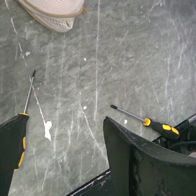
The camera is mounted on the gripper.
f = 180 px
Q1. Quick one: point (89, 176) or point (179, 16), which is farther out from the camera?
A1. point (179, 16)

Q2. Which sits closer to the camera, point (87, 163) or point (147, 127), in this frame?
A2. point (87, 163)

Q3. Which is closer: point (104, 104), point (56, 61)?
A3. point (56, 61)

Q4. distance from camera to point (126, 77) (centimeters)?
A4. 40.7 cm

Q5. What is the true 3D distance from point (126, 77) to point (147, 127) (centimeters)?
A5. 12.8 cm

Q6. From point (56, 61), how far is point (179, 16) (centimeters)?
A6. 41.7 cm

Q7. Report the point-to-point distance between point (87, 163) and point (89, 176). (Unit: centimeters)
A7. 2.4 cm

